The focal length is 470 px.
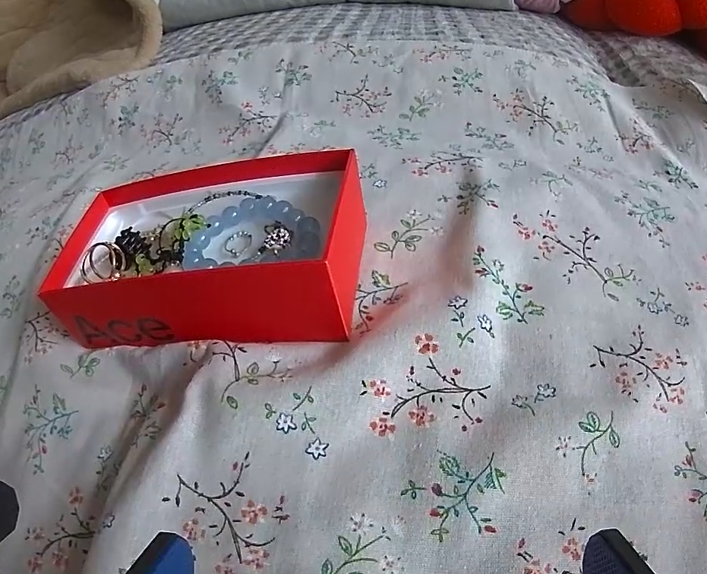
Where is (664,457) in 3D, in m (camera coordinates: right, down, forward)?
(0.146, 0.072, 0.173)

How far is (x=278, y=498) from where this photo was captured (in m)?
0.184

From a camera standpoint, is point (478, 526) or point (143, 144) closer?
point (478, 526)

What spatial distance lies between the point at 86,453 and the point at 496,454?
216 mm

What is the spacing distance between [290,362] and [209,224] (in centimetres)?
9.4

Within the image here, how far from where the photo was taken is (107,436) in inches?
8.87

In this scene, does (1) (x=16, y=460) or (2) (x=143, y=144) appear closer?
(1) (x=16, y=460)

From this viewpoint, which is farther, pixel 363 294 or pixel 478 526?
pixel 363 294

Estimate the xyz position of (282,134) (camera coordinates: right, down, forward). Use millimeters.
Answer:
(-65, -141, 408)

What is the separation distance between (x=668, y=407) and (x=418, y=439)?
12.9 centimetres

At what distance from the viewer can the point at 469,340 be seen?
8.77 inches

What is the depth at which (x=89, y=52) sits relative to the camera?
633 millimetres

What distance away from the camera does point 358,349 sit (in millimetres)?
221

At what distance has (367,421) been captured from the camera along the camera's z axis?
205 mm

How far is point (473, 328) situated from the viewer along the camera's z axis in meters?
0.226

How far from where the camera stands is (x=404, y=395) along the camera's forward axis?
8.34 inches

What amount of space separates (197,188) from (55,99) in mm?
507

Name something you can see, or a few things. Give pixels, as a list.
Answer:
- pale blue bead bracelet (257,223)
